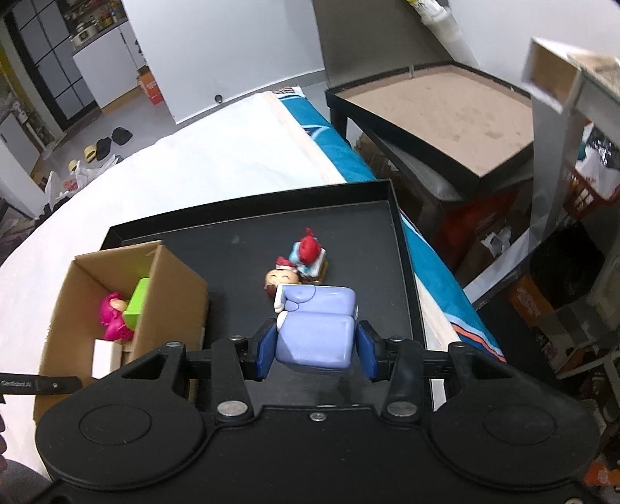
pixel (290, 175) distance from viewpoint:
15.2 in
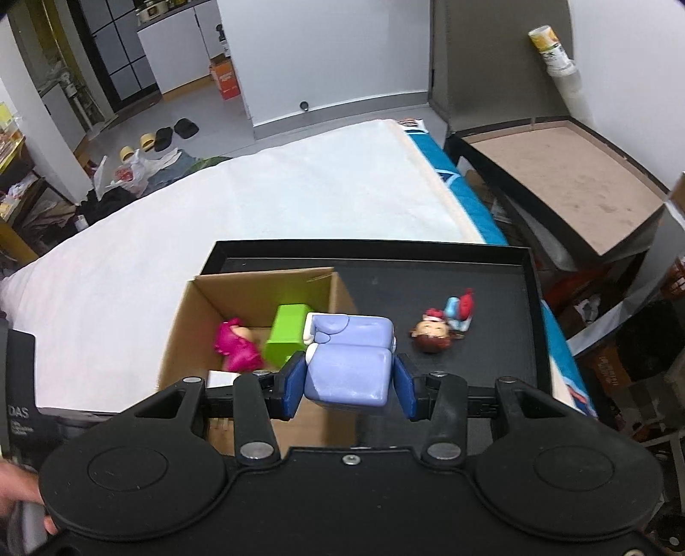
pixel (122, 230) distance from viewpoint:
20.0 in
